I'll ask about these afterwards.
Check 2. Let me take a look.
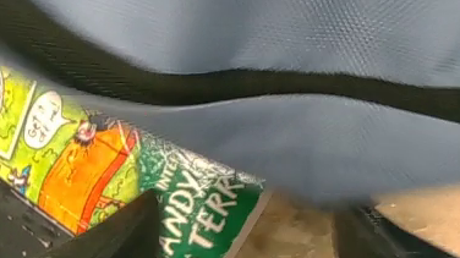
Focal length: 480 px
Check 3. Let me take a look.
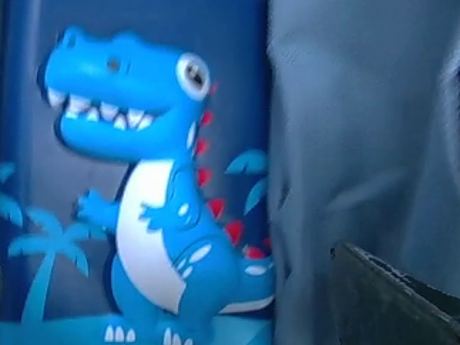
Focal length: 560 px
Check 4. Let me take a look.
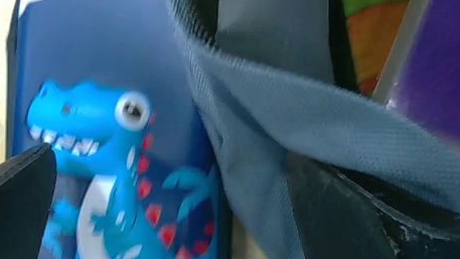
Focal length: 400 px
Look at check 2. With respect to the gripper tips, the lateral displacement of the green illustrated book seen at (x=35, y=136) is 8.5 centimetres left.
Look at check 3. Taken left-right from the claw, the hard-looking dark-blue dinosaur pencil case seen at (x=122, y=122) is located 1.3 centimetres left.
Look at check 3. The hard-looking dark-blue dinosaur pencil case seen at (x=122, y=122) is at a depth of 17.2 centimetres.
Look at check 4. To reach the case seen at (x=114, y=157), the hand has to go left.
